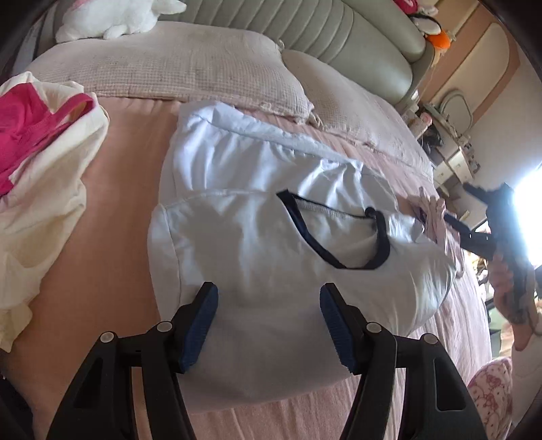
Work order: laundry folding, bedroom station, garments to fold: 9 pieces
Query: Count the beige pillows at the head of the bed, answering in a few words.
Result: Two pillows
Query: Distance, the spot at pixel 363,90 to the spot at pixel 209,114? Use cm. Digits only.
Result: 72.6
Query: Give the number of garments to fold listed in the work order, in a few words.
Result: 9 pieces
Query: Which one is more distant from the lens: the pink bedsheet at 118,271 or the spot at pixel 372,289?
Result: spot at pixel 372,289
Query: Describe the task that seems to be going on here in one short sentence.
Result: A garment is being folded or spread out on a bed.
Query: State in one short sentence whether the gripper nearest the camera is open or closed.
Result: The gripper is open.
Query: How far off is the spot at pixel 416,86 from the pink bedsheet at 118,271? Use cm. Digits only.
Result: 123.8
